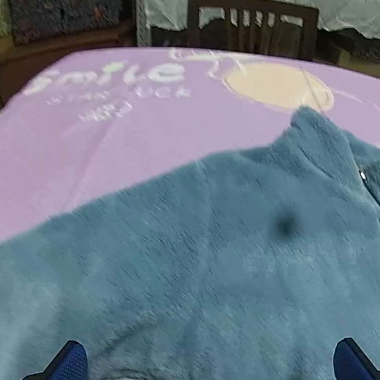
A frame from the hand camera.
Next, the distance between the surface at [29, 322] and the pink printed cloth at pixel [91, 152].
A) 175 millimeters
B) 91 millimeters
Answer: A)
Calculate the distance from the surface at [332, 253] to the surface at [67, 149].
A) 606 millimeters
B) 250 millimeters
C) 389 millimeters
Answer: B)
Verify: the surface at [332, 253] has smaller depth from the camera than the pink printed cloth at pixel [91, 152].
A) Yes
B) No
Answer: A)
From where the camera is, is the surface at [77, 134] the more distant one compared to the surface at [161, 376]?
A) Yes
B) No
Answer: A)
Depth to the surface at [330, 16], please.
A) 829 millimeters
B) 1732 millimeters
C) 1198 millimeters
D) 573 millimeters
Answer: A)
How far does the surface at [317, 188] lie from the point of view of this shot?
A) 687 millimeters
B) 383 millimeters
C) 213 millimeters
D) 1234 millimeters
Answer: C)
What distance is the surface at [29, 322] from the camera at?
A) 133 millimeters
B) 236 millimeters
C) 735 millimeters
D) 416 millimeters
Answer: A)
